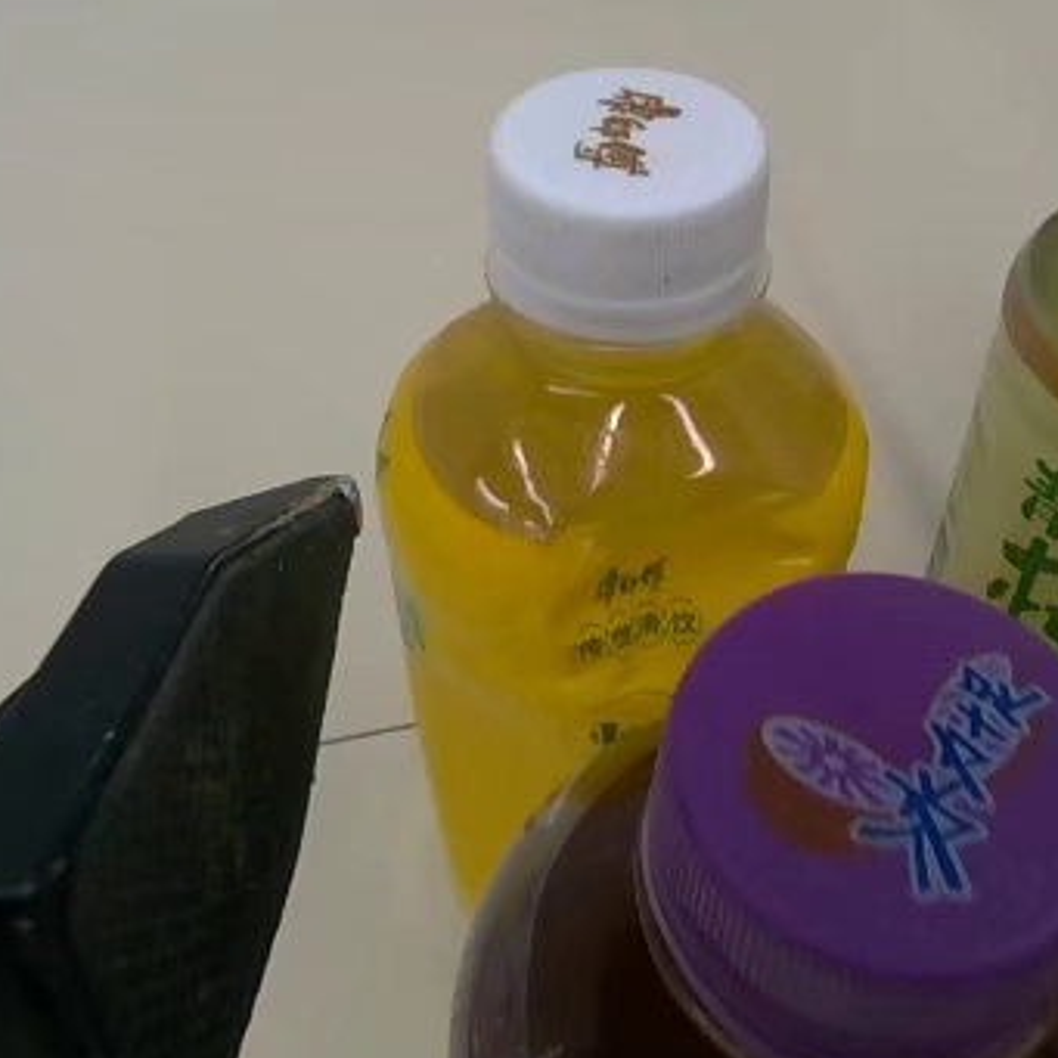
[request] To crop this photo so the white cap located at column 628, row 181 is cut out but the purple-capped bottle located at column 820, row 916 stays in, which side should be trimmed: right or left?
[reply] left
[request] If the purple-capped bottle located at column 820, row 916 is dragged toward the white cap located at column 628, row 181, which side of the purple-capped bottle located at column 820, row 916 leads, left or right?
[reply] left
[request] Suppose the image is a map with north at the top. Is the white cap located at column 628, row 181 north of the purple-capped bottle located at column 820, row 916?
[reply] yes
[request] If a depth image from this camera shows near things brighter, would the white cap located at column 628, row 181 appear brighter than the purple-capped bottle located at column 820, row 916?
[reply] no
